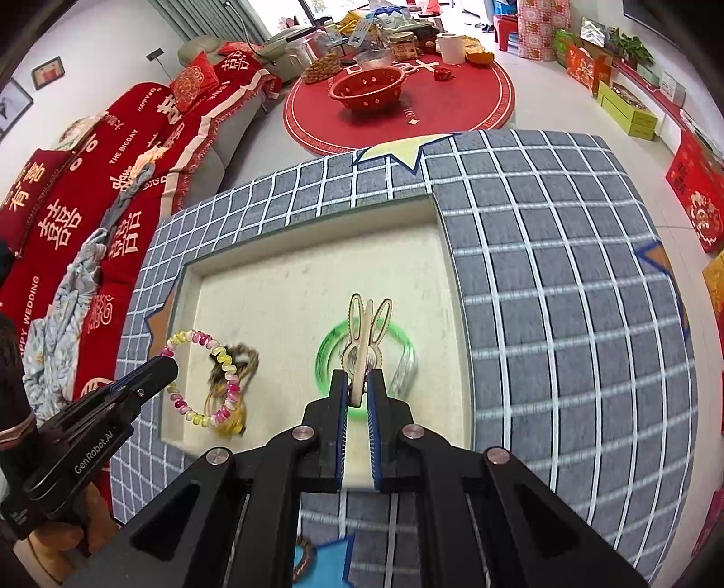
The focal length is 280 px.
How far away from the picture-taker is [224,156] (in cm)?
122.1

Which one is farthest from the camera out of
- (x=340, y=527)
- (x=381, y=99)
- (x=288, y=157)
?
(x=288, y=157)

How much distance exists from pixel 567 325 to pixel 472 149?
207 millimetres

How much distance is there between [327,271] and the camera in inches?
9.77

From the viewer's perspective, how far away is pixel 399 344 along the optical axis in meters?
0.20

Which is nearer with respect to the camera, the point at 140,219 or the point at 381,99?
the point at 381,99

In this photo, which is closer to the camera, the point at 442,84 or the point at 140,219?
the point at 442,84

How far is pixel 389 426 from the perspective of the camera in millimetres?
84

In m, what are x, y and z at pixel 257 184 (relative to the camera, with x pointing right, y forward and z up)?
(-0.138, 0.351, 0.177)

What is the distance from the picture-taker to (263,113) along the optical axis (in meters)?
1.70

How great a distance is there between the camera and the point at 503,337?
18.1cm

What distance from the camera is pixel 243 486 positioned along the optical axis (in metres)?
0.06

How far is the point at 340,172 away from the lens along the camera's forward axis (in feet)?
0.99

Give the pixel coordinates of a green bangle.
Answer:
(402, 343)

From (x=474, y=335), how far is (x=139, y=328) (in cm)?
45.9

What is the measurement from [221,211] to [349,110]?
0.44 meters

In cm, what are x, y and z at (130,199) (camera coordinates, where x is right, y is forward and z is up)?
(-100.3, 86.9, 48.9)

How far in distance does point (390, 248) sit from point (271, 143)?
166.2cm
